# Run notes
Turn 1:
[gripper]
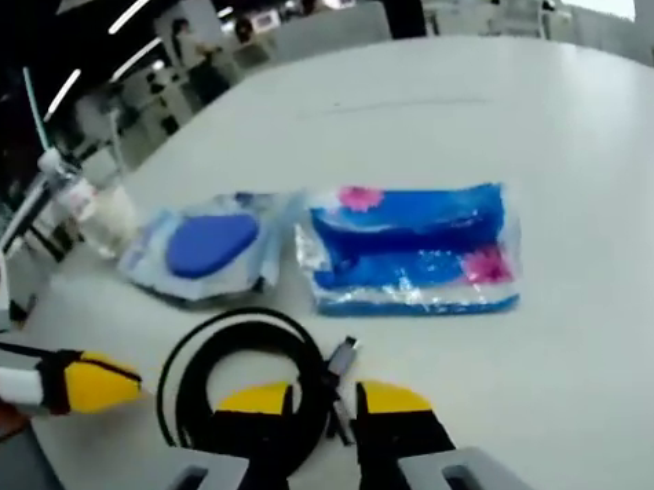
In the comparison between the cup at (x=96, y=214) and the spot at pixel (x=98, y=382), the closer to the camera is the spot at pixel (x=98, y=382).
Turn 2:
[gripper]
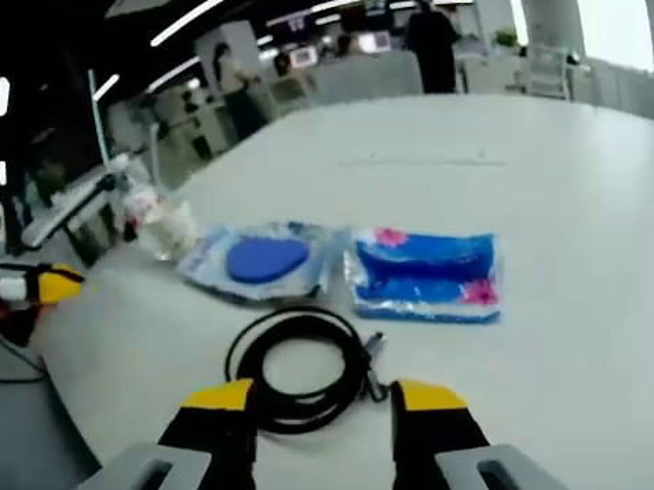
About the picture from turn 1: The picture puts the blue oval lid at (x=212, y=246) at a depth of 241 mm.
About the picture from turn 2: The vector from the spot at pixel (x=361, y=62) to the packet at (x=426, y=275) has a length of 1074 mm.
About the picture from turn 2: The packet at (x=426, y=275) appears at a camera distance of 240 mm.
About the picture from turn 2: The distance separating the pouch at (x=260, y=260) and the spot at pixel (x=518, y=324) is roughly 265 mm.
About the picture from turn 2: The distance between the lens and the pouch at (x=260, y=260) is 320 mm.
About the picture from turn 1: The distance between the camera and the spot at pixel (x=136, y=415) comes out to 153 mm.
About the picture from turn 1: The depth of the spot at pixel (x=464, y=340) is 138 mm.
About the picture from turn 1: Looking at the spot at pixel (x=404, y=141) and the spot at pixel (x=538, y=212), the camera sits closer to the spot at pixel (x=538, y=212).
